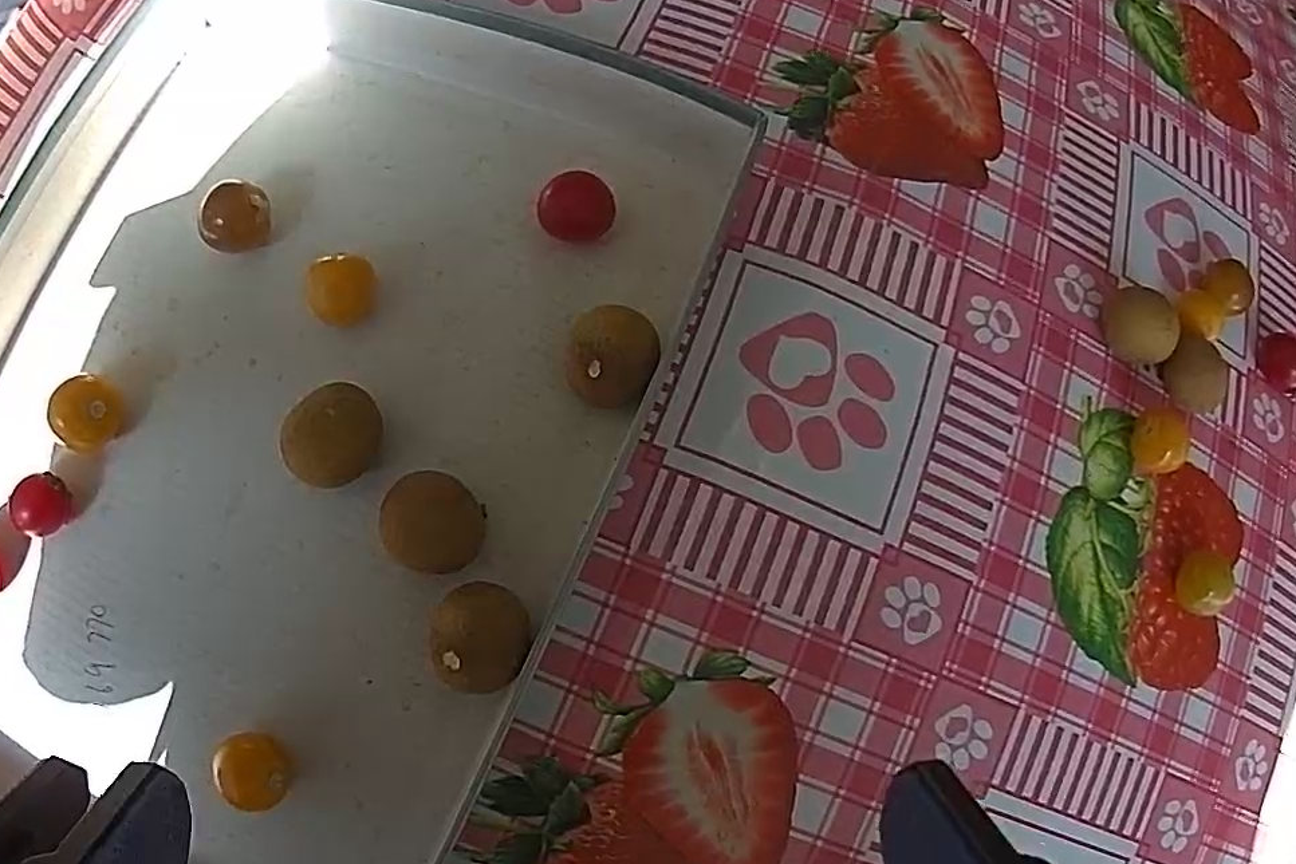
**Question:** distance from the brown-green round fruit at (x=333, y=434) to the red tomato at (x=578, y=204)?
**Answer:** around 92 millimetres

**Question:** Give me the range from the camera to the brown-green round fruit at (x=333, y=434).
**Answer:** around 206 millimetres

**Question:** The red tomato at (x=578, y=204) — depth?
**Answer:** around 215 millimetres

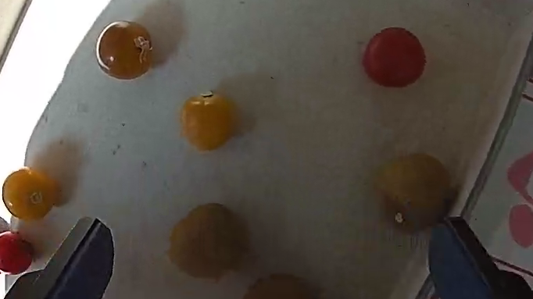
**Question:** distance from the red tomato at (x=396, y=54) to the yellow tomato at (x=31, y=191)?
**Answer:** around 150 millimetres

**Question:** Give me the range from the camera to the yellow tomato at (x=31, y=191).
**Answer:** around 177 millimetres

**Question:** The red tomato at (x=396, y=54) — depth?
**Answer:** around 159 millimetres

